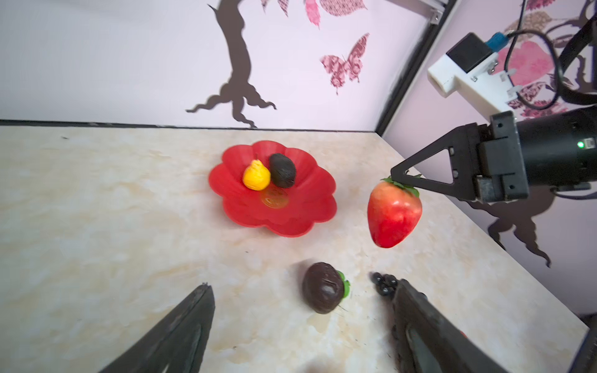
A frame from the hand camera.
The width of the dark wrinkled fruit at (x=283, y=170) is 5.6 cm.
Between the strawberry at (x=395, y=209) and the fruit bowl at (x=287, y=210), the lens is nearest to the strawberry.
